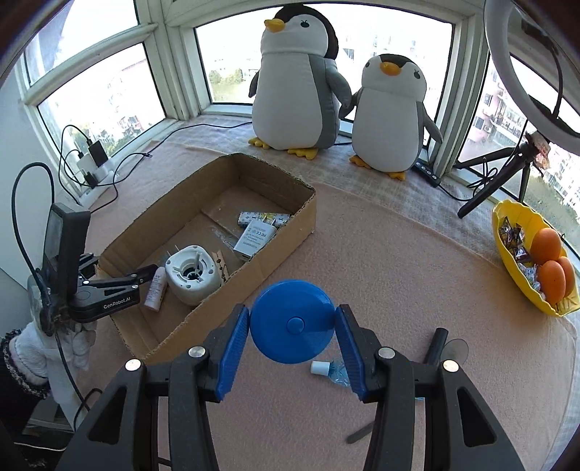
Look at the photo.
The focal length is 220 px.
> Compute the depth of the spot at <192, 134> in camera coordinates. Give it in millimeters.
Approximately 503mm.
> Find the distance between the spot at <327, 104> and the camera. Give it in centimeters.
Approximately 32cm.
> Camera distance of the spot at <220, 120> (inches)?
Approximately 21in.
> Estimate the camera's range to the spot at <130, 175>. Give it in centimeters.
Approximately 43cm.
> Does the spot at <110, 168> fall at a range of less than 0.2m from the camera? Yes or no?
No.
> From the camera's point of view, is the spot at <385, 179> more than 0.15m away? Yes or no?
Yes.
